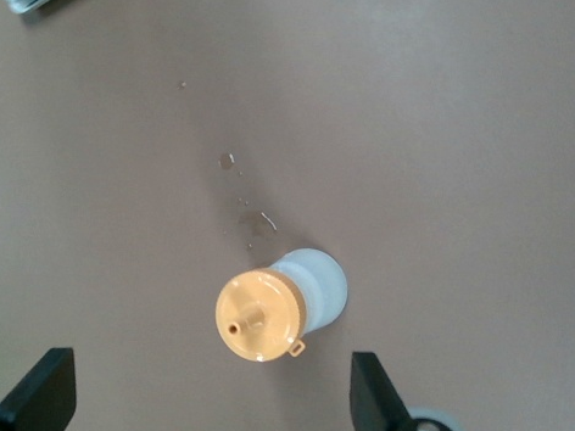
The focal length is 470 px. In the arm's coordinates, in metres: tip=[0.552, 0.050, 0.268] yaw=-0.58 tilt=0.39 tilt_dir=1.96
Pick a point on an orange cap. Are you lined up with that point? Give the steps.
Orange cap: pixel (262, 309)
Going straight down, the gripper lands at: (292, 311)
Offset right in the image ≈ -0.018 m
Offset up in the image ≈ 0.000 m
Image right, in the arm's axes = (cos(yaw), sin(yaw)) = (cos(-0.58), sin(-0.58)) = (0.836, -0.548)
Image up, in the arm's axes = (-sin(yaw), cos(yaw)) = (0.548, 0.836)
Move = offset right · image right + offset up · image up = -0.018 · (0.836, -0.548) + 0.000 · (0.548, 0.836) = (-0.015, 0.010) m
Target = tip + move = (0.552, 0.050) + (-0.015, 0.010) = (0.537, 0.060) m
Length of the move = √((-0.015)² + 0.010²) = 0.018 m
Lined up (within 0.02 m)? 0.018 < 0.02, so yes
